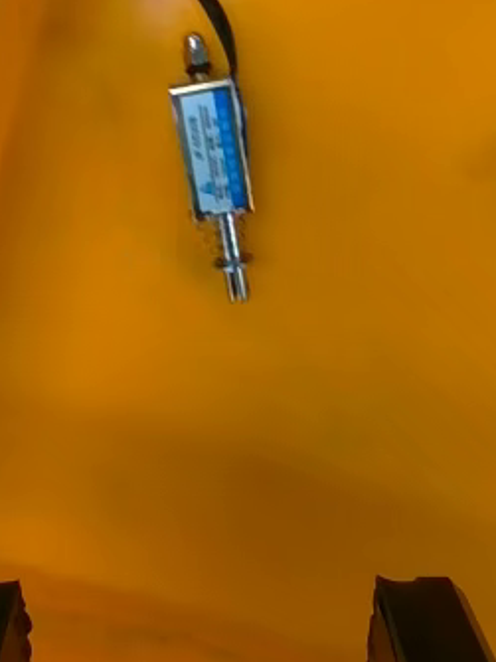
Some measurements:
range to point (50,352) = 20 centimetres
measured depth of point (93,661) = 21 centimetres
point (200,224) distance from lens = 19 centimetres
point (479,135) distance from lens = 18 centimetres
